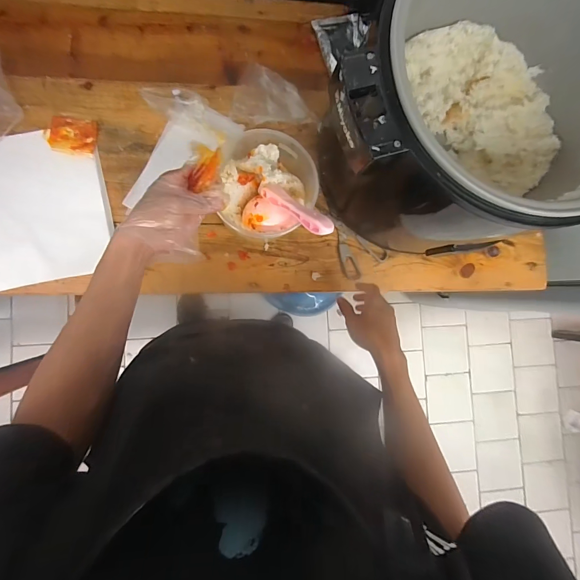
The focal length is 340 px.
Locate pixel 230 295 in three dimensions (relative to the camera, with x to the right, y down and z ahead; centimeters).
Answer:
(-24.3, 2.0, 136.2)

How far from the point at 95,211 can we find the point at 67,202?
0.179ft

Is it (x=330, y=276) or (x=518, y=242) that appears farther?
(x=518, y=242)

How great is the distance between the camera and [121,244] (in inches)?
14.70

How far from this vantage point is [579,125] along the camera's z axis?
0.513 meters

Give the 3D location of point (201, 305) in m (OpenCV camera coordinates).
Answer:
(-0.352, 0.057, 1.339)

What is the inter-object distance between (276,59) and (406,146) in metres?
0.466

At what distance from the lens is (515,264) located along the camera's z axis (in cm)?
74.9

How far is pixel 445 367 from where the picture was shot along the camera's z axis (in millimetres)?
1559

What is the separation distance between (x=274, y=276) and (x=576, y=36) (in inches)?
22.77

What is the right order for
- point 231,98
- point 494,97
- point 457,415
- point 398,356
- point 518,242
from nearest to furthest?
point 398,356
point 494,97
point 231,98
point 518,242
point 457,415

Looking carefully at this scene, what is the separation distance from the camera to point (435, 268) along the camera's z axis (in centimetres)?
72.4

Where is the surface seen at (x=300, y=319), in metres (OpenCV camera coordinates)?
(0.038, 0.112, 1.383)

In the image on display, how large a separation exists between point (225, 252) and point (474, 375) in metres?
1.454

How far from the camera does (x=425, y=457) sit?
0.436 m

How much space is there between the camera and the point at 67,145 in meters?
0.594

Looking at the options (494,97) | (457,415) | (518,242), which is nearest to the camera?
(494,97)

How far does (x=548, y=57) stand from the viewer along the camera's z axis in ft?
1.772

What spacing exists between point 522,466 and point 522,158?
160.0 centimetres

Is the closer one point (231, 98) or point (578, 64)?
point (578, 64)

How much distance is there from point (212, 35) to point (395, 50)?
1.535ft

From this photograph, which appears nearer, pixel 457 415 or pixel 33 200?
pixel 33 200

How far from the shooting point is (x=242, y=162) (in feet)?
1.913
